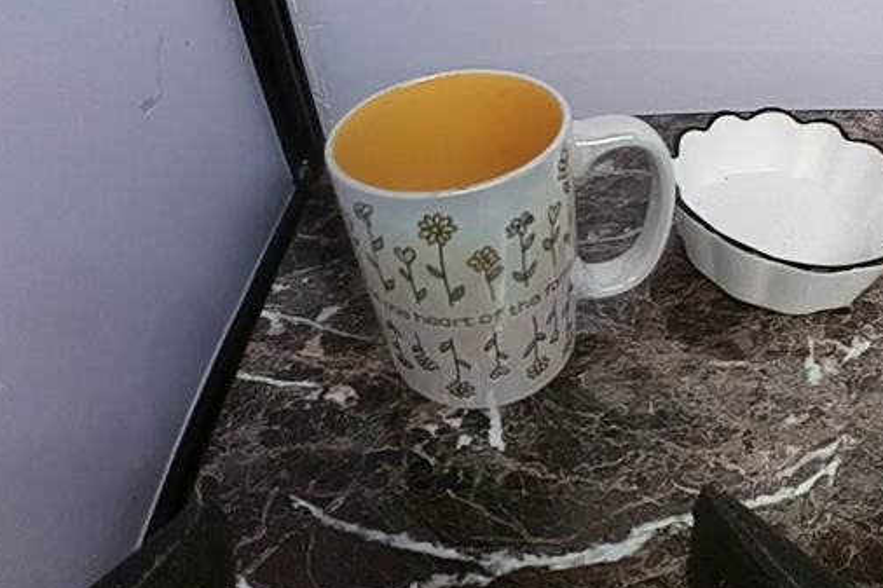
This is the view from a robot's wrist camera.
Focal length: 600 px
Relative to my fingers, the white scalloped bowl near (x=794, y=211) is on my right.
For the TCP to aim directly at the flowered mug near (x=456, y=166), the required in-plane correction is 0 millimeters left and 7 millimeters up.
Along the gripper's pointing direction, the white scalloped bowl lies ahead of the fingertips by 217 millimeters.
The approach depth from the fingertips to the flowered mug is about 175 millimeters.
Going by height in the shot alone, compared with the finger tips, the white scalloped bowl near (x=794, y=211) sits higher.
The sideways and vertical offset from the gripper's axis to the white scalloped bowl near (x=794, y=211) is 194 millimeters right and 31 millimeters down.
